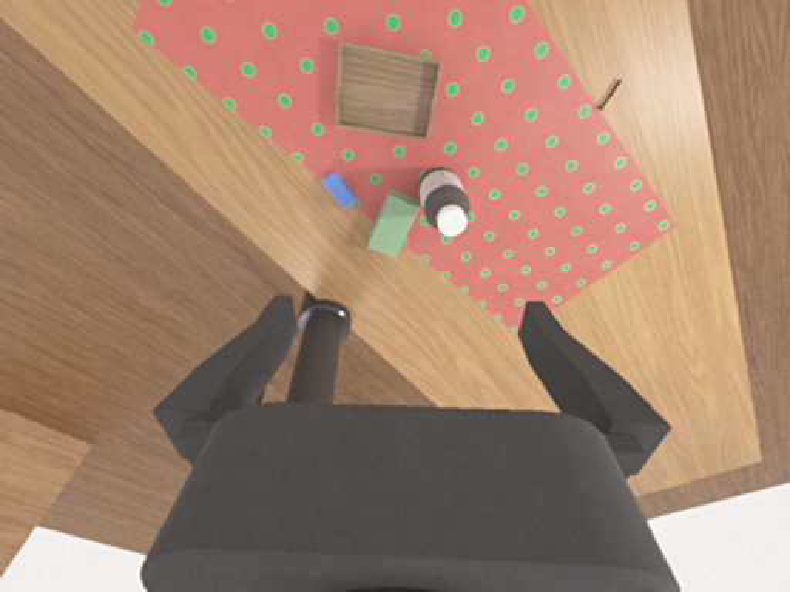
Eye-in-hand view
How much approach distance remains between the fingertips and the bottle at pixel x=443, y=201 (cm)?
26.0
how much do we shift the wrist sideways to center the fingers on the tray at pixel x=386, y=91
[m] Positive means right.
-0.027
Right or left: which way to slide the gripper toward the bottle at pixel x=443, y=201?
right
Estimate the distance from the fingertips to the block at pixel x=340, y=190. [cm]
34.5
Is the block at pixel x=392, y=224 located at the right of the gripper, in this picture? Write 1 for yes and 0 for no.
0
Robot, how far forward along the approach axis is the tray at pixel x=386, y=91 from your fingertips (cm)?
33.7
